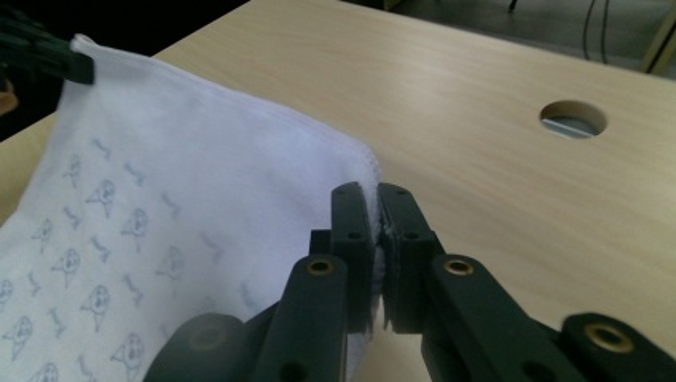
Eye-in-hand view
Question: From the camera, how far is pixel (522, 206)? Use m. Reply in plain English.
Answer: Along the camera's viewing axis, pixel (522, 206) is 0.255 m out.

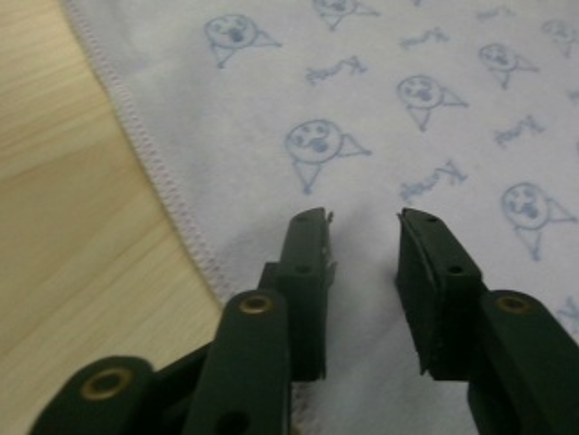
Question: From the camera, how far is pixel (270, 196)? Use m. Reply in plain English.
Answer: Along the camera's viewing axis, pixel (270, 196) is 0.112 m out.

